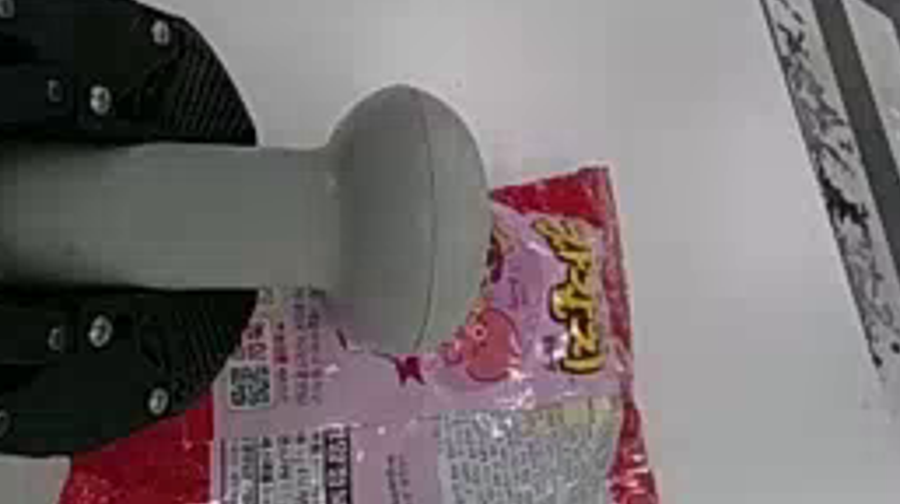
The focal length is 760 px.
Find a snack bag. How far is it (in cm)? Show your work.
Position in the image: (383, 484)
Edge pixels: (63, 493), (627, 367)
Apparent size = √((627 - 63)² + (493 - 367)²) = 578 px
Real size ≈ 20.9 cm
Depth = focal length · real size / apparent size = 760 · 20.9 / 578 = 27.5 cm
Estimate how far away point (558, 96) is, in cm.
44.5
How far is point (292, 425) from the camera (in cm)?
25.1
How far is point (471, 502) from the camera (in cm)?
26.1
